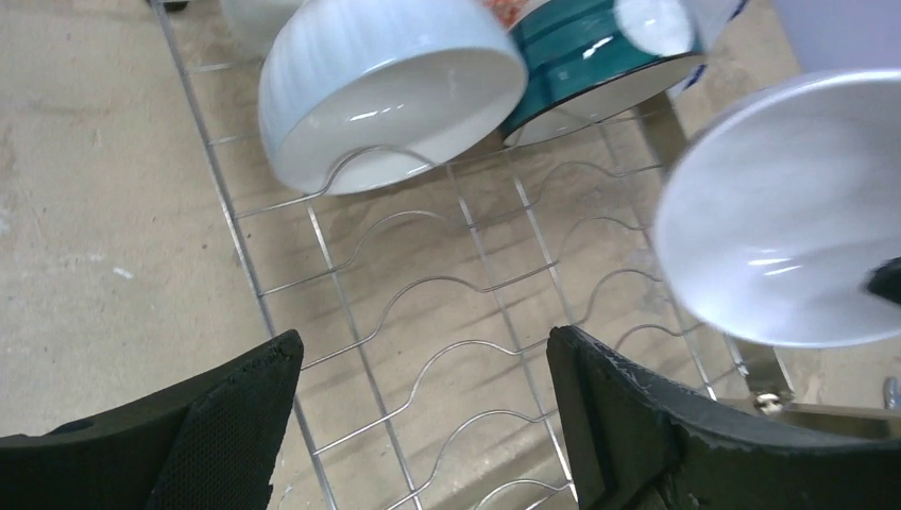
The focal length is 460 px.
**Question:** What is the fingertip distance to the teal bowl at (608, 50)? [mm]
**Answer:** 150 mm.

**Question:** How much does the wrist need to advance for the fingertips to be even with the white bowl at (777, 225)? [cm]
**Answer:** 5.1 cm.

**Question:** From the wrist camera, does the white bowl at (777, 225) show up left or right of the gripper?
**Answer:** Right.

